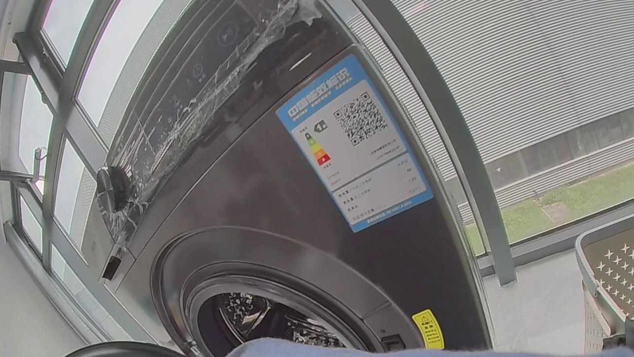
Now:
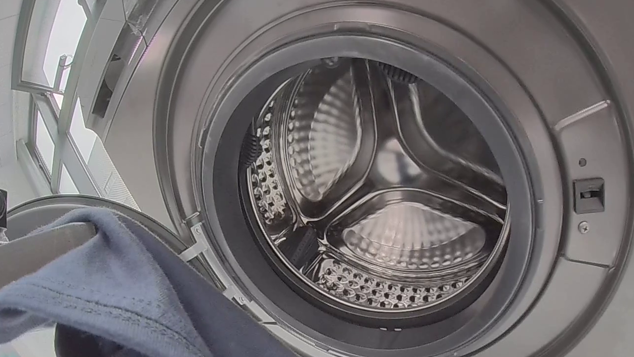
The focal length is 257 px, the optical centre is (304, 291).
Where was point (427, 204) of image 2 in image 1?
hidden
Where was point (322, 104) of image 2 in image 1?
hidden
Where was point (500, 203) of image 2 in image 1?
hidden
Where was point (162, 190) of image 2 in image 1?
[166, 327]
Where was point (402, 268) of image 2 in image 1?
hidden
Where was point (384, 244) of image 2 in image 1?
hidden
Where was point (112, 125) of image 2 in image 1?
[120, 286]
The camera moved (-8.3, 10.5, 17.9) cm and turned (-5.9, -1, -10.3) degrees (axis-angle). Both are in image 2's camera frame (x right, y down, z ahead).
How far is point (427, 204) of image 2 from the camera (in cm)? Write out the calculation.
Same point in image 1: hidden, so can't triangulate
Depth by eye: about 43.2 cm
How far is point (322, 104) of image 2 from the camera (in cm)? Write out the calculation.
Same point in image 1: hidden, so can't triangulate
Depth by eye: about 41.2 cm
